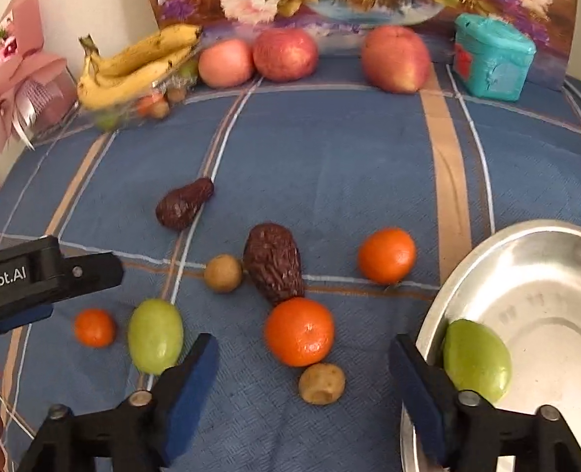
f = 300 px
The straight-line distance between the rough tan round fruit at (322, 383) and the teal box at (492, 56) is 332 mm.
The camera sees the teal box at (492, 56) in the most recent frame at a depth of 215 mm.
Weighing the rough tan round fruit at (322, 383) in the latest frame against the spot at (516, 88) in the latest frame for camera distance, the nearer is the rough tan round fruit at (322, 383) in the latest frame.
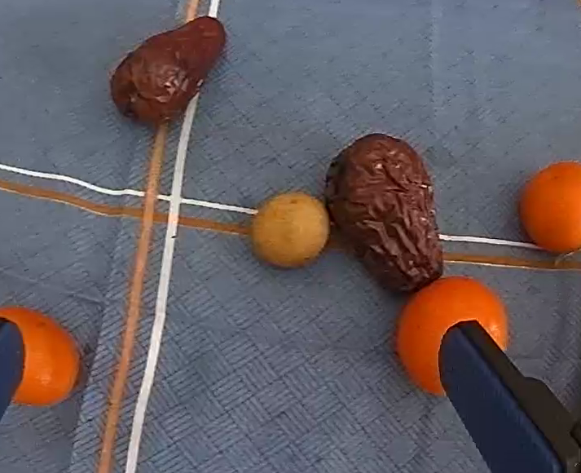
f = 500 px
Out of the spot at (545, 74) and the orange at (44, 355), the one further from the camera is the spot at (545, 74).
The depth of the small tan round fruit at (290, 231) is 162 mm.
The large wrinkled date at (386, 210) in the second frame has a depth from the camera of 160 mm.
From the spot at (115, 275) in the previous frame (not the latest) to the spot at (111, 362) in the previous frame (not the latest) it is 112 mm.
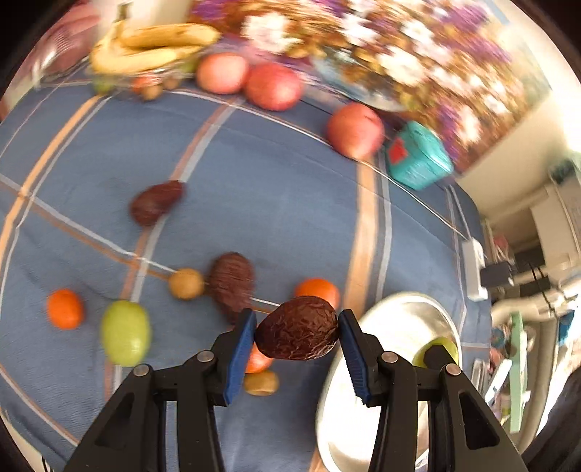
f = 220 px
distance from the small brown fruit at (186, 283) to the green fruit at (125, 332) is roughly 63 mm
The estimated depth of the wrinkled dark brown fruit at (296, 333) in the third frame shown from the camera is 102 mm.
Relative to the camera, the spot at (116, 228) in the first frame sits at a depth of 265 mm.
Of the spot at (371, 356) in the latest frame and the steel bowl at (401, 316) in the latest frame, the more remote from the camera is the steel bowl at (401, 316) in the latest frame.
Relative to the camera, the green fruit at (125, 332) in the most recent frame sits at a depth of 118 mm.
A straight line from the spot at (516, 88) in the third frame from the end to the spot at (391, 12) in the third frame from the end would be 172 mm long.
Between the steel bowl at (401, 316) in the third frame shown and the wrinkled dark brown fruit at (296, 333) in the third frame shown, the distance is 190 mm.
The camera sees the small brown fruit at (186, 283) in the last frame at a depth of 157 mm.
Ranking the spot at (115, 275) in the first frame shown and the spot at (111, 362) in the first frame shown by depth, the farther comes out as the spot at (111, 362) in the first frame shown.
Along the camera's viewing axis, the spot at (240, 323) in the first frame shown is 193 mm out.
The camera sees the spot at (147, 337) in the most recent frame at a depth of 128 mm.
